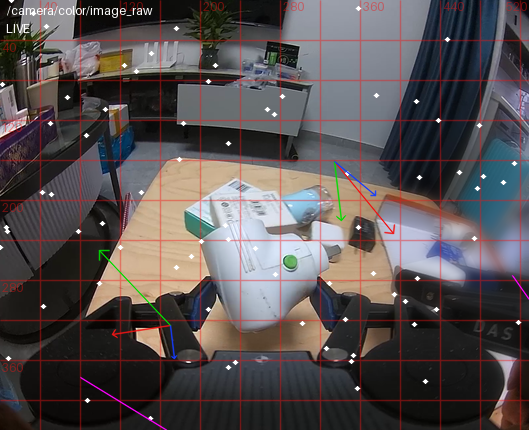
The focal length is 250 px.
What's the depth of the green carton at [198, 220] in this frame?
About 267 mm.

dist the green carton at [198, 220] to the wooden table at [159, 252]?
About 59 mm.

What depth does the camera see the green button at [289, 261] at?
About 128 mm.

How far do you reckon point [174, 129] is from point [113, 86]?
About 540 mm.

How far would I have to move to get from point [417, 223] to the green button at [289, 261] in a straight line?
About 345 mm.

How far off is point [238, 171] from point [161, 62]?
About 1285 mm.

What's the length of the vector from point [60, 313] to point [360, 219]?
About 746 mm.

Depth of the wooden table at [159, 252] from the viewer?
About 261 mm.

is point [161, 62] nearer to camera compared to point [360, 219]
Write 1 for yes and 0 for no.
0

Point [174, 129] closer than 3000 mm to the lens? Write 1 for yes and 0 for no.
1

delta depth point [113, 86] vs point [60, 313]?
About 516 mm.

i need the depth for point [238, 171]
About 417 mm.

